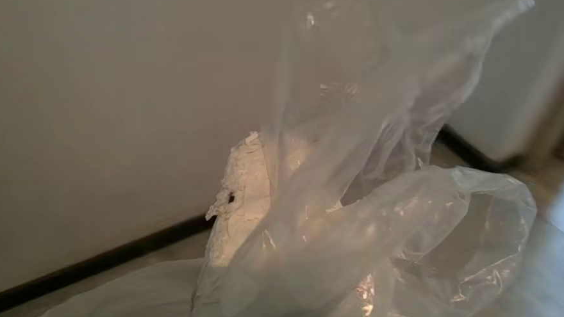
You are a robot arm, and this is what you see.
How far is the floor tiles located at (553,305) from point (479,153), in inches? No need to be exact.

They're about 16 in apart.

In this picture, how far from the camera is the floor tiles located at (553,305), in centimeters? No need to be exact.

I'd say 83 cm.

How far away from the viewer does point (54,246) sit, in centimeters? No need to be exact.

70 cm or so.

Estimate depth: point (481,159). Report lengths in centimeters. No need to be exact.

Looks like 109 cm.

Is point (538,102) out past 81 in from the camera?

No

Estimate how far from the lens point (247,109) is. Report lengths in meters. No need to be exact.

Approximately 0.73 m.

